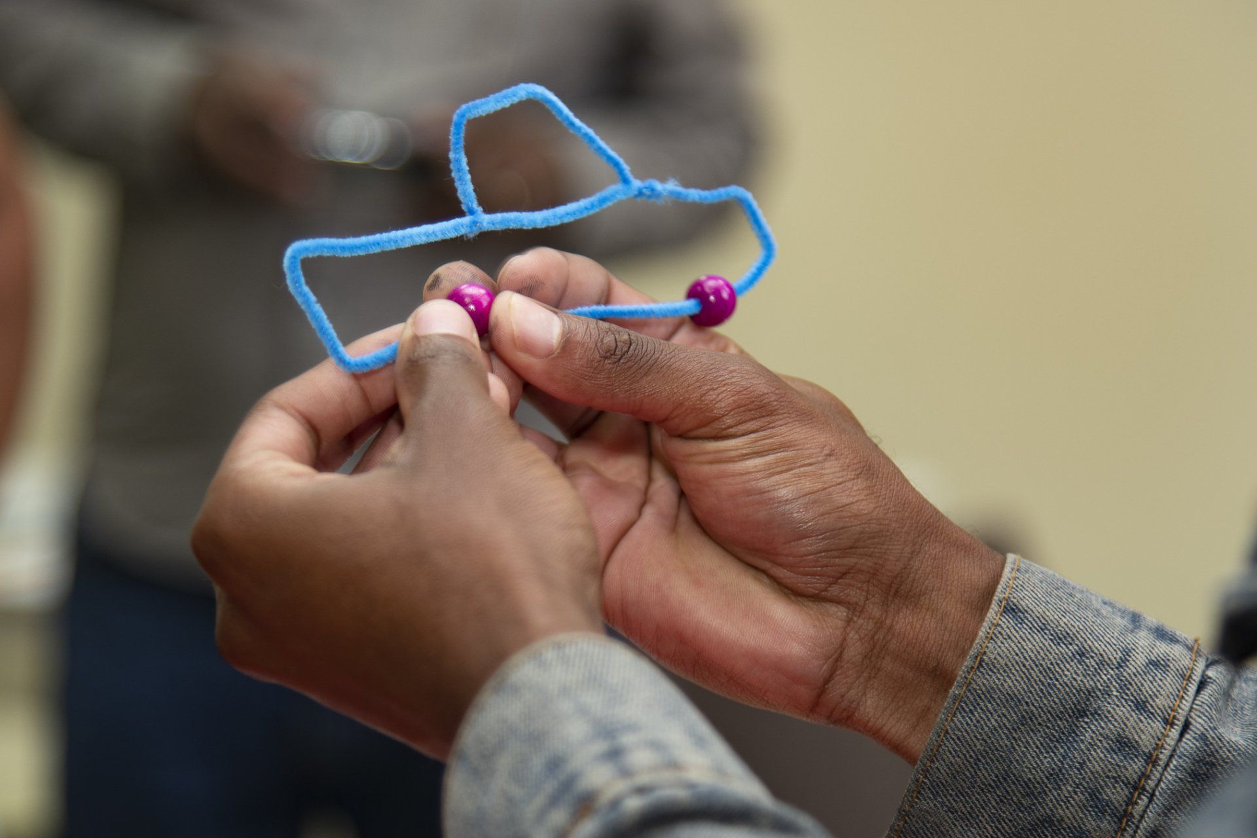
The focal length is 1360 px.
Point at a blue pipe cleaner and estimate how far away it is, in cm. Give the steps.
Pixel: (518, 220)
Endpoints: (284, 265), (744, 190)
Size in the image = √((744 − 284)² + (265 − 190)²) = 466 px
Real size ≈ 10.4 cm
Depth = focal length × real size ÷ size in the image = 1360 × 10.4 ÷ 466 = 30.4 cm
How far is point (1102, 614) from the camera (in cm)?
30.2
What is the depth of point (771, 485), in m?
0.31
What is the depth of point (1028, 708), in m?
0.30
